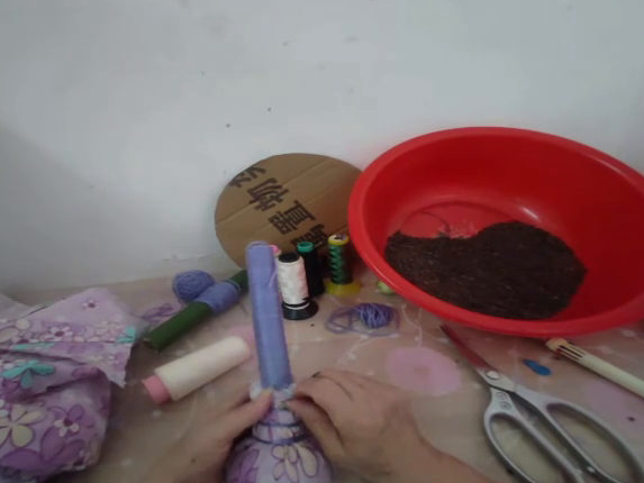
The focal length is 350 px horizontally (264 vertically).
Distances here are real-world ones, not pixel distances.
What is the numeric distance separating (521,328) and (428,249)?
0.197 m

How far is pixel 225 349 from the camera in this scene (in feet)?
1.314

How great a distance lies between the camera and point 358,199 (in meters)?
0.488

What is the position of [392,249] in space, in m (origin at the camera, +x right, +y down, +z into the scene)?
(0.108, 0.017, 0.579)

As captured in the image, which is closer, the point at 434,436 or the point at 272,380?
the point at 272,380

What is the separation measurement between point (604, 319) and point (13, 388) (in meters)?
0.602

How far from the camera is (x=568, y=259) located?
56.5 cm

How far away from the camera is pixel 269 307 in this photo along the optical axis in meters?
0.309

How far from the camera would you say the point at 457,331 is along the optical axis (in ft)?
1.563

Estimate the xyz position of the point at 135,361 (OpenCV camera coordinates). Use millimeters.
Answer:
(-250, 214, 439)

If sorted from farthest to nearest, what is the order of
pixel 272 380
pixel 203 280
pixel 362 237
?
pixel 203 280, pixel 362 237, pixel 272 380

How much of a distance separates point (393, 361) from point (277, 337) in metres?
0.192

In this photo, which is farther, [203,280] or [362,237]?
[203,280]

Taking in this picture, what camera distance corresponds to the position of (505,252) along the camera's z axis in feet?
1.886

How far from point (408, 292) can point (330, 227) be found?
0.219 meters

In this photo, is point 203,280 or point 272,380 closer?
point 272,380

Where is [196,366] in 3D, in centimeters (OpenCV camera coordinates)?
(-14.0, 18.7, 37.4)

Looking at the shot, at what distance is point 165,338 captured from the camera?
44.5 cm

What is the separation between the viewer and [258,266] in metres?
0.316

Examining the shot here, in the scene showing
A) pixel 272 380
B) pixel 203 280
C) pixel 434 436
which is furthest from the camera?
pixel 203 280

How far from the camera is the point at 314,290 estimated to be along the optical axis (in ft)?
1.906

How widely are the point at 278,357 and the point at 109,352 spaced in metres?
0.227

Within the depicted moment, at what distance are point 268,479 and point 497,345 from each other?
13.08 inches
